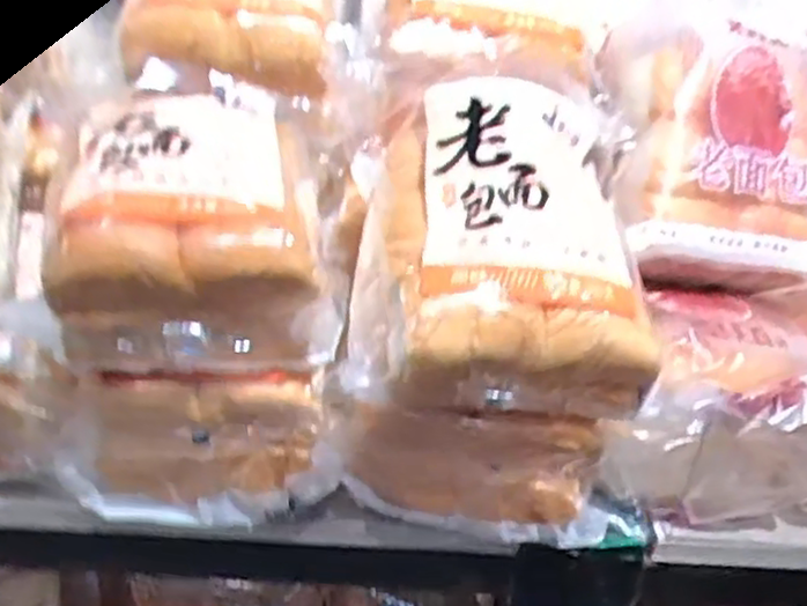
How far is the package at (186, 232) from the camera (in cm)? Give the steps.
Edges: (45, 223), (318, 223)
Actual size ≈ 15.8 cm
Apparent size = 318 - 45 = 273 px
Focal length ≈ 850 px
Depth = focal length * actual size / apparent size = 850 * 15.8 / 273 = 49.2 cm
